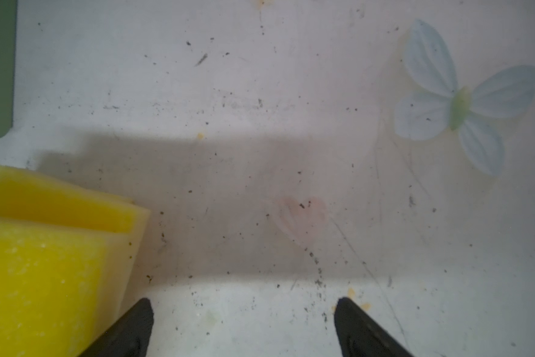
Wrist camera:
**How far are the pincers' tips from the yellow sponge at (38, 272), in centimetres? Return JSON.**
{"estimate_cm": 7.8}

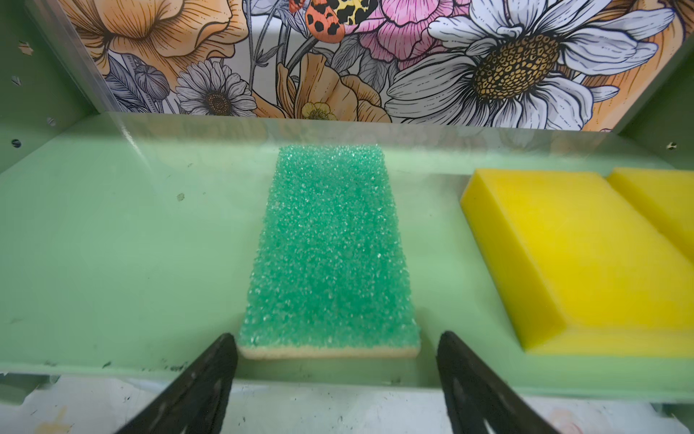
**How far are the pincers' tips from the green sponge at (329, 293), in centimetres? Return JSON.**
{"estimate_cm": 2.0}

